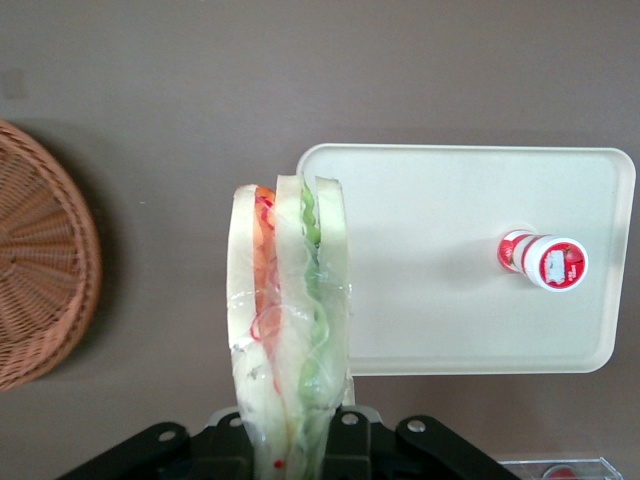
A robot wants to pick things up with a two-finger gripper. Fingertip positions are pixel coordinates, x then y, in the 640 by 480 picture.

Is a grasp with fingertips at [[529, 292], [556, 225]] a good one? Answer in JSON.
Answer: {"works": true}

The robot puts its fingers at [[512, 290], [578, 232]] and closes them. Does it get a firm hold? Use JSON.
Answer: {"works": true}

